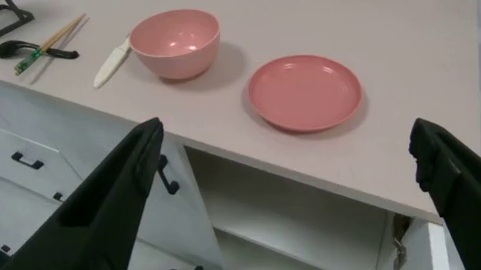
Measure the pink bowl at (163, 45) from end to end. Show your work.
Actual size ≈ 14.1 cm
Opposite edges: (131, 48), (219, 41)
Size in the image = sqrt((219 - 131)^2 + (48 - 41)^2) = 88 px
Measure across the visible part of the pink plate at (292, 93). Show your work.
Actual size ≈ 16.3 cm
Opposite edges: (248, 93), (360, 93)
Size in the image = 360 - 248 = 112 px
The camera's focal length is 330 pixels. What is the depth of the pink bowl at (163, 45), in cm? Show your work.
Distance = focal length * actual size / size in the image = 330 * 14.1 / 88 = 52.9 cm
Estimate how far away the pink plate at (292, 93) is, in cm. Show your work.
Distance = focal length * actual size / size in the image = 330 * 16.3 / 112 = 48.0 cm
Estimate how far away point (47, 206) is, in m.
1.28
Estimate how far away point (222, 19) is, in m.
0.65
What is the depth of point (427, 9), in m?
0.63
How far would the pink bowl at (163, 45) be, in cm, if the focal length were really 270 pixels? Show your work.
Distance = focal length * actual size / size in the image = 270 * 14.1 / 88 = 43.3 cm
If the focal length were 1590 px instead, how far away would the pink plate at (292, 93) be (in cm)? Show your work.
Distance = focal length * actual size / size in the image = 1590 * 16.3 / 112 = 231.4 cm
